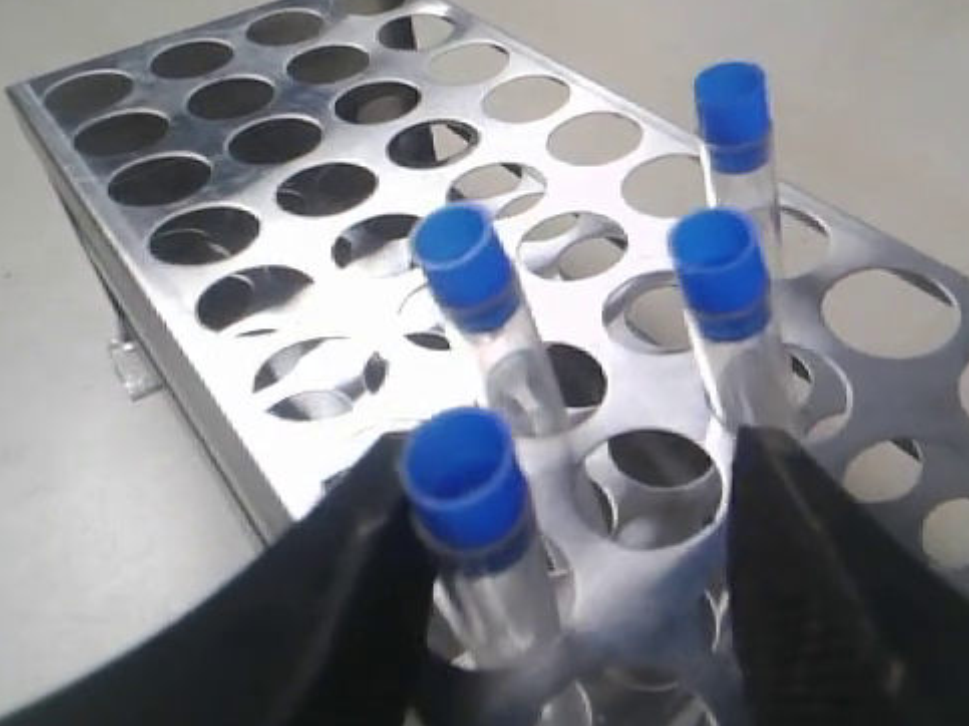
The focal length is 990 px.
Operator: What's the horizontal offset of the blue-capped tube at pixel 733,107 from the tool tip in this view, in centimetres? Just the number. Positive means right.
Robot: 2.3
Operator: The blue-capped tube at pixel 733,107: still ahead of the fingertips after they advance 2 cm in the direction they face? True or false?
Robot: true
